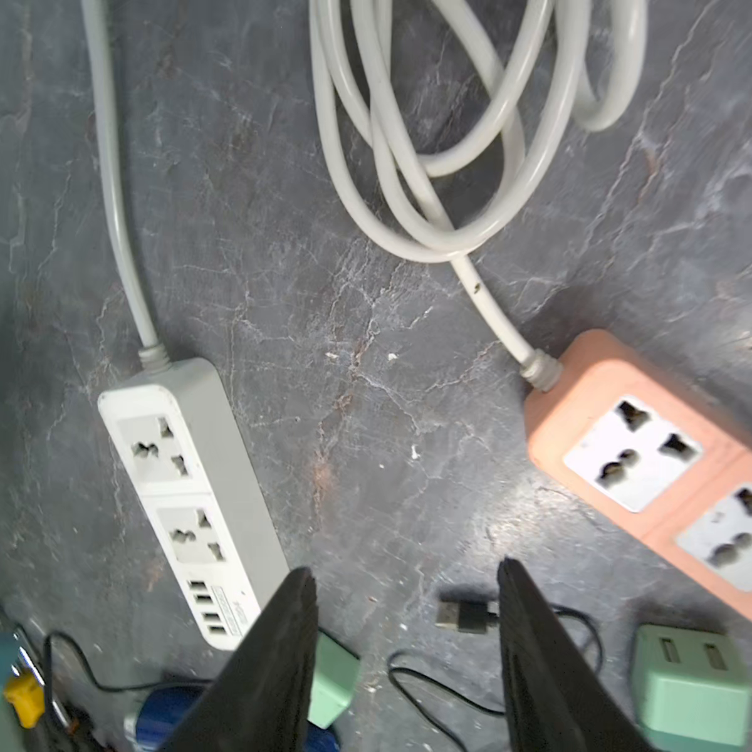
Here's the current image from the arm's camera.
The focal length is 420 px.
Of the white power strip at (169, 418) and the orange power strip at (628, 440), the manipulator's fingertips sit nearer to the orange power strip.
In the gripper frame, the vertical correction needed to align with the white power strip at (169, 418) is 24 mm down.
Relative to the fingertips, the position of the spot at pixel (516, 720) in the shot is lower.
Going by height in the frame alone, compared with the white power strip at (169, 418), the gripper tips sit lower.
